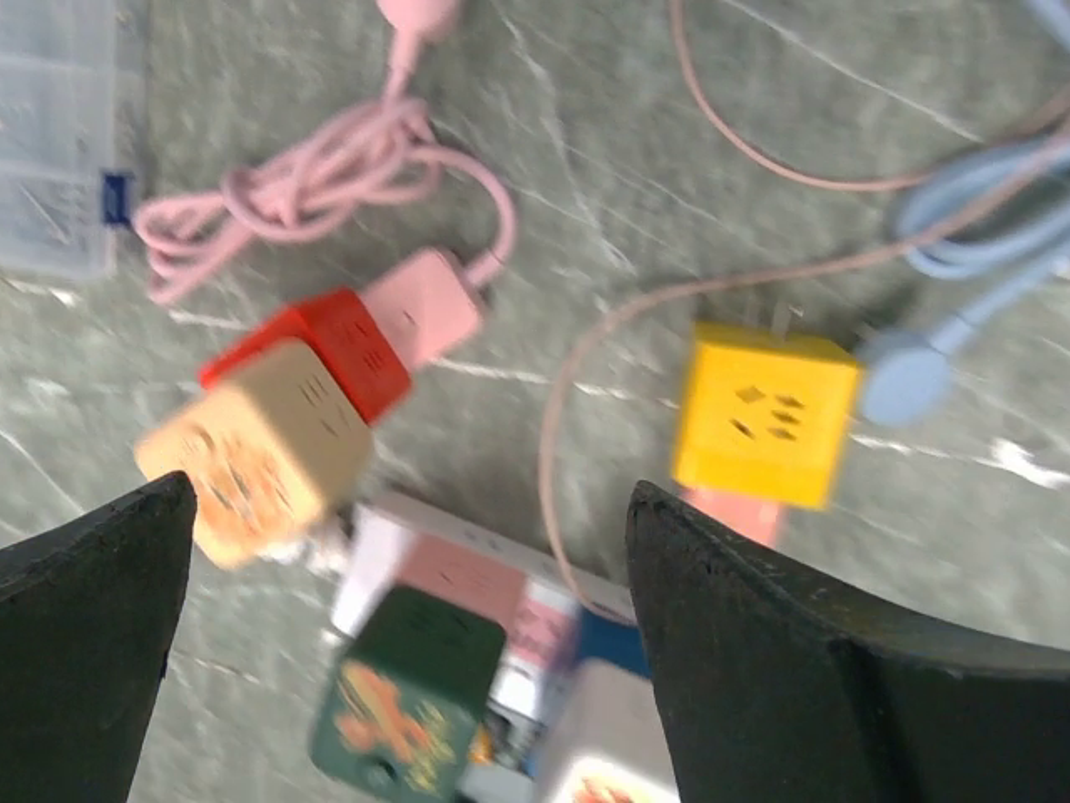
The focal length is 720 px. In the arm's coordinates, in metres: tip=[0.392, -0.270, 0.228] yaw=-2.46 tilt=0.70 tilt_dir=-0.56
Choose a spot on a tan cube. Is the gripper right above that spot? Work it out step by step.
Tan cube: pixel (266, 442)
Going straight down, the gripper lands at: (547, 344)
Gap right in the image ≈ -0.073 m
Gap up in the image ≈ -0.015 m
Image right, in the arm's axes = (cos(yaw), sin(yaw)) = (cos(-2.46), sin(-2.46)) = (-0.777, -0.630)
Image up, in the arm's axes = (-sin(yaw), cos(yaw)) = (0.630, -0.777)
Move = gap right × image right + gap up × image up = -0.073 × (-0.777, -0.630) + (-0.015) × (0.630, -0.777) = (0.047, 0.058) m
Target = tip + move = (0.392, -0.270) + (0.047, 0.058) = (0.439, -0.212) m
Length of the move = √(0.047² + 0.058²) = 0.075 m
Lined up (within 0.02 m)? 0.075 ≥ 0.02, so no
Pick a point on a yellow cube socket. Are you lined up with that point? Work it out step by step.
Yellow cube socket: pixel (768, 397)
Going straight down, the gripper lands at: (547, 344)
Gap right in the image ≈ 0.092 m
Gap up in the image ≈ -0.008 m
Image right, in the arm's axes = (cos(yaw), sin(yaw)) = (cos(-2.46), sin(-2.46)) = (-0.777, -0.630)
Image up, in the arm's axes = (-sin(yaw), cos(yaw)) = (0.630, -0.777)
Move = gap right × image right + gap up × image up = 0.092 × (-0.777, -0.630) + (-0.008) × (0.630, -0.777) = (-0.077, -0.052) m
Target = tip + move = (0.392, -0.270) + (-0.077, -0.052) = (0.315, -0.322) m
Length of the move = √((-0.077)² + (-0.052)²) = 0.093 m
Lined up (within 0.02 m)? 0.093 ≥ 0.02, so no
